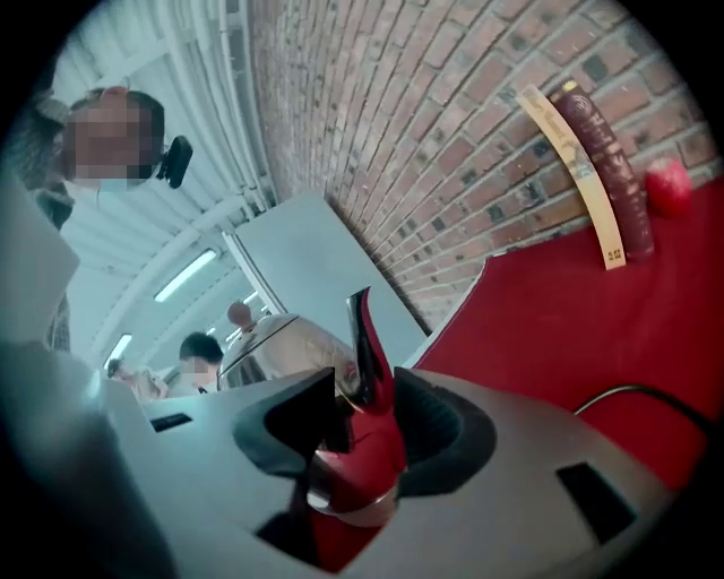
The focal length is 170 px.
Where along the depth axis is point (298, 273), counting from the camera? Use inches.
30.3 inches
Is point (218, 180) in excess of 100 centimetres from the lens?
yes
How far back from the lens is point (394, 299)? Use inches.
34.4 inches
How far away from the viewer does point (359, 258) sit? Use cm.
85.4 centimetres
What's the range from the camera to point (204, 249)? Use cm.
210.3 centimetres
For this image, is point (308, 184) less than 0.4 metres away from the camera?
no
